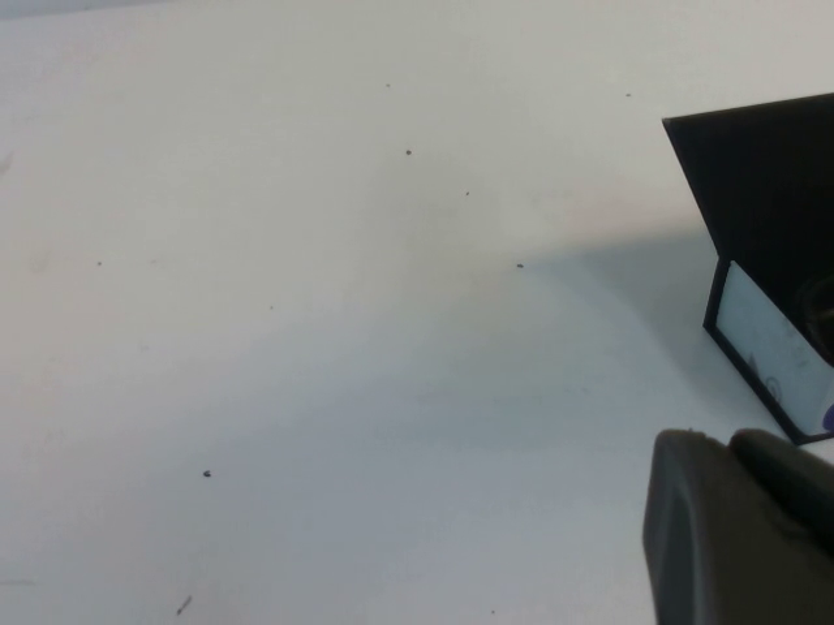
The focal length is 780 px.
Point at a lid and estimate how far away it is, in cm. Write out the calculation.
Location: (757, 163)
Edges: (748, 107), (779, 306)
Size in pixels = √((779 − 748)² + (306 − 107)²) = 201 px
Real size ≈ 7.7 cm
Depth = focal length × real size / size in pixels = 780 × 7.7 / 201 = 29.9 cm
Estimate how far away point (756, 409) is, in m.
0.311
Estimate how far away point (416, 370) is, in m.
0.348
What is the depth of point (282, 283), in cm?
40.5
